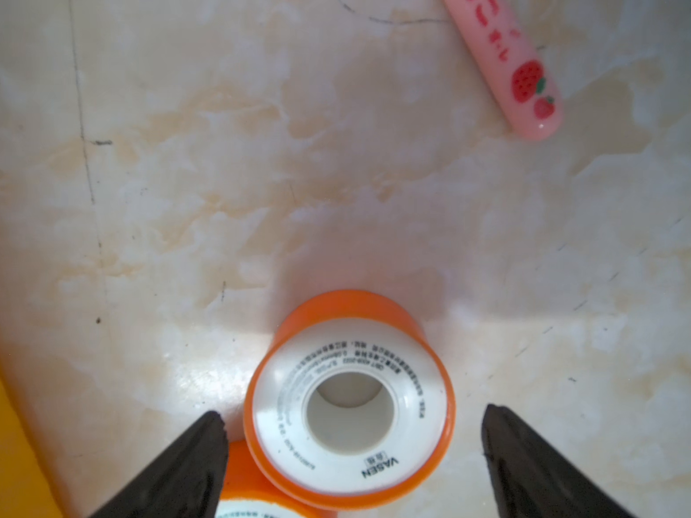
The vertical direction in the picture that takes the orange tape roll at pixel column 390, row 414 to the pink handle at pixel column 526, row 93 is up.
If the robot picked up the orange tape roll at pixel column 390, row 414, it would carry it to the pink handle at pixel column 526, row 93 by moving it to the right in the frame.
